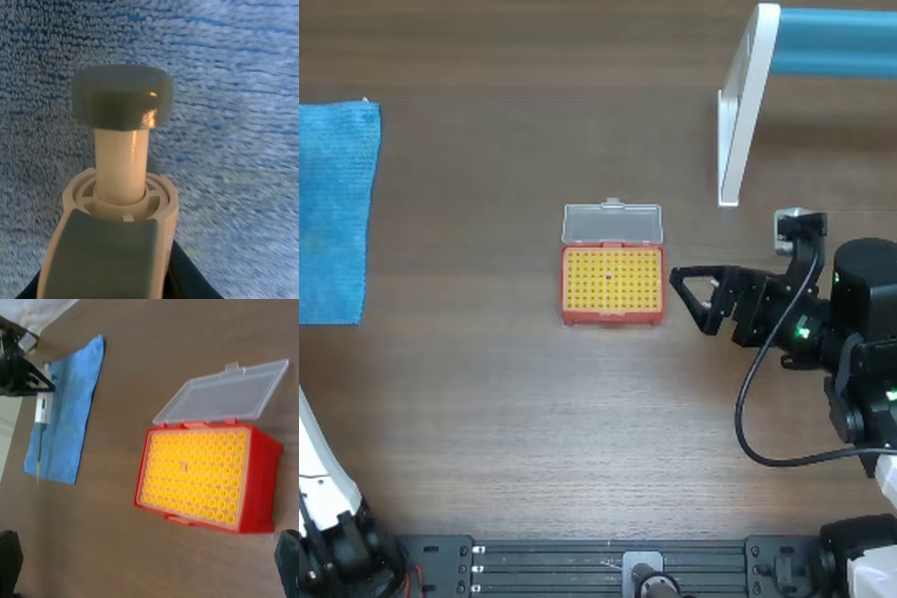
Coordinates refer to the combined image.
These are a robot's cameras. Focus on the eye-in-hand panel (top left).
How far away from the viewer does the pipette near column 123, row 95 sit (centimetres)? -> Depth: 6.6 centimetres.
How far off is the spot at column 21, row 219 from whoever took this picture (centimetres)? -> Roughly 12.4 centimetres.
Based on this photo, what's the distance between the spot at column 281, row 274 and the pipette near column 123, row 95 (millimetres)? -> 142 millimetres or so.
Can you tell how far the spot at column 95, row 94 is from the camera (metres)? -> The camera is 0.066 metres from the spot at column 95, row 94.
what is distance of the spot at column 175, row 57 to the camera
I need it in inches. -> Approximately 4.2 inches.
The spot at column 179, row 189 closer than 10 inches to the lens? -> Yes.
